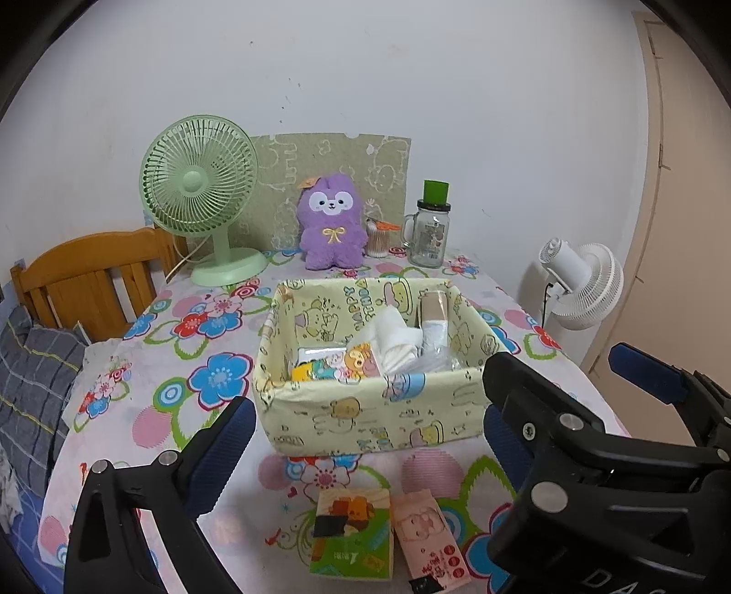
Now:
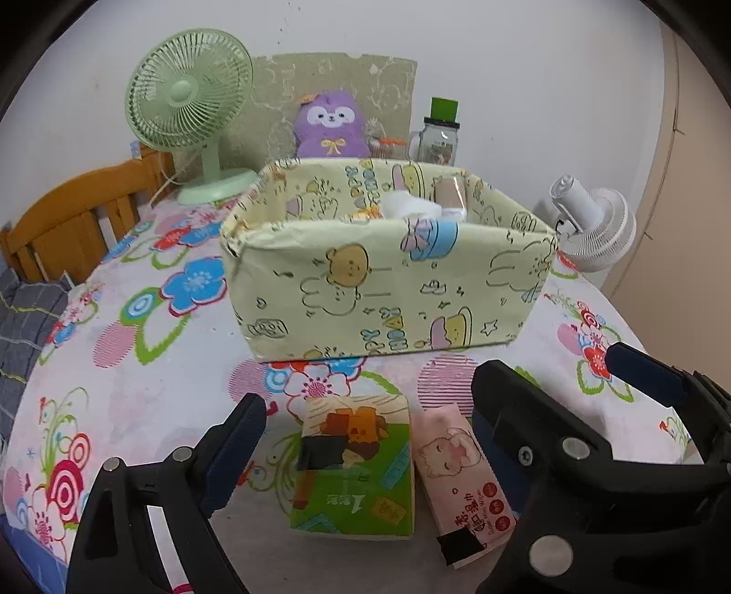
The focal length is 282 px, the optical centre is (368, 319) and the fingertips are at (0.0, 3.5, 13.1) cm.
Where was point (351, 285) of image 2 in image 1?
[348, 417]
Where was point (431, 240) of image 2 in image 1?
[405, 389]
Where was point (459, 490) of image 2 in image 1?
[426, 550]
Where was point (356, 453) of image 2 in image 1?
[353, 526]
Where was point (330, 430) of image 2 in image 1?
[335, 511]
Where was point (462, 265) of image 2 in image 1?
[430, 398]
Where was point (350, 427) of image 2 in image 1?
[349, 510]
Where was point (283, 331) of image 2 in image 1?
[300, 442]
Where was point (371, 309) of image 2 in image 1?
[363, 429]
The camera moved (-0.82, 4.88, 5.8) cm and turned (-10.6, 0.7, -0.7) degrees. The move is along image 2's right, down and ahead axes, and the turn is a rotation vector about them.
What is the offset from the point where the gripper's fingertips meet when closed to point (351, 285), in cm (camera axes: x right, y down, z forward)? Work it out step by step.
Match in image 1: (348, 417)
Lens distortion: too large to triangulate
Depth ≈ 13.6 cm
Right of the camera = (x − centre x) × depth ÷ focal length = (351 − 368) × 13.6 ÷ 282 = -0.8 cm
Down from the camera = (y − centre y) × depth ÷ focal length = (285 − 319) × 13.6 ÷ 282 = -1.6 cm
From the fingertips = (right, down, depth) − fingertips = (-0.8, -1.6, 13.6) − (0.0, 3.5, 13.1) = (-0.8, -5.1, 0.5) cm
Between the fingers? no
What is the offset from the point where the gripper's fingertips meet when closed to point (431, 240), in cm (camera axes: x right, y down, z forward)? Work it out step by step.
Match in image 1: (405, 389)
Lens distortion: too large to triangulate
Depth ≈ 12.6 cm
Right of the camera ≈ 3.0 cm
Down from the camera ≈ -3.7 cm
From the fingertips = (right, down, depth) − fingertips = (3.0, -3.7, 12.6) − (0.0, 3.5, 13.1) = (3.0, -7.2, -0.5) cm
Between the fingers? no
